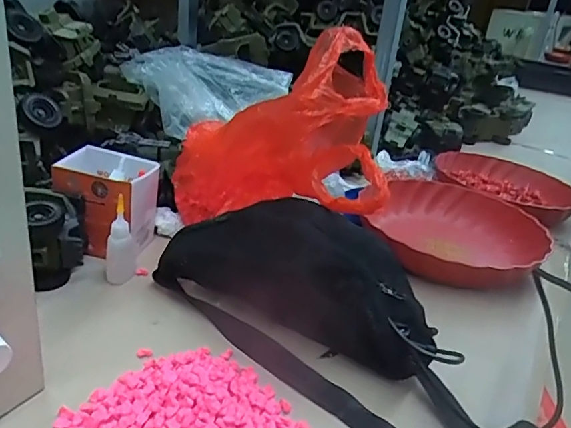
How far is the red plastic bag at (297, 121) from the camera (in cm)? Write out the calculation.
Opposite edges: (172, 180), (386, 180)
Physical size ≈ 23.8 cm
Apparent size = 386 − 172 = 214 px
Focal length ≈ 500 px
Distance from the camera = focal length × physical size / apparent size = 500 × 23.8 / 214 = 55.6 cm
